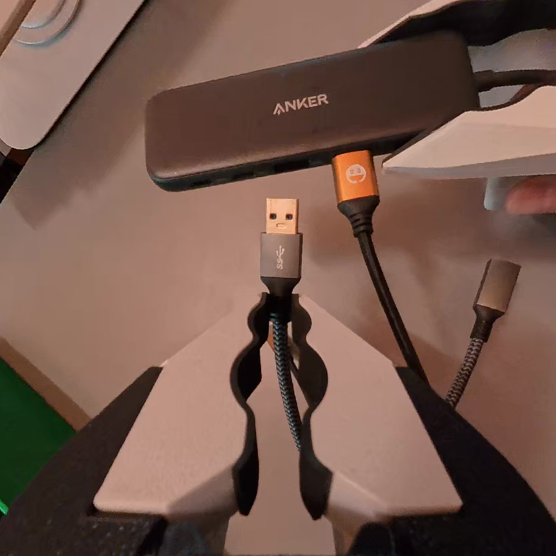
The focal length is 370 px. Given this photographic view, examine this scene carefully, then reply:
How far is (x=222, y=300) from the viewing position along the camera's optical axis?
11.43 inches

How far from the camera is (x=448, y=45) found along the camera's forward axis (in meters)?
0.143

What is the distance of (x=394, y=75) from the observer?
0.463ft

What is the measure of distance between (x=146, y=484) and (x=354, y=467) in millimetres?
39

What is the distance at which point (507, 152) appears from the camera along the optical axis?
0.405 ft

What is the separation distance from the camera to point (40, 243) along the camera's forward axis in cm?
33.4

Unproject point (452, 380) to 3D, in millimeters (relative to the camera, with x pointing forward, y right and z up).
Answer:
(245, 121, -73)

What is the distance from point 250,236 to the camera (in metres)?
0.292

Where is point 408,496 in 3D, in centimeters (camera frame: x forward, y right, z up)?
(6.0, 2.3, -3.9)

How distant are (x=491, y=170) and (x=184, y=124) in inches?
4.31

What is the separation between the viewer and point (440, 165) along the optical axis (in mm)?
130

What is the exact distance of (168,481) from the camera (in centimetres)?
6.3

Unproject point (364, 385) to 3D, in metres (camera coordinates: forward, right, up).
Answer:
(0.088, 0.022, -0.027)

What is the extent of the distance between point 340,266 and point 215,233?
0.102 m

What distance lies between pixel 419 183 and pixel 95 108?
0.272 meters

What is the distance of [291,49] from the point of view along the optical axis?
30.6 cm
